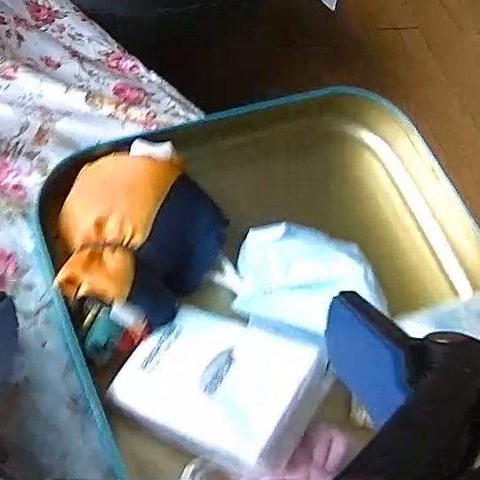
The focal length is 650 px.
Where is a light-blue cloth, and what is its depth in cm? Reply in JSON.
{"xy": [292, 270], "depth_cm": 24.8}
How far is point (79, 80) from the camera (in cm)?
38.6
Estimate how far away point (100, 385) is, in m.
0.234
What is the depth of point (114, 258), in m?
0.241
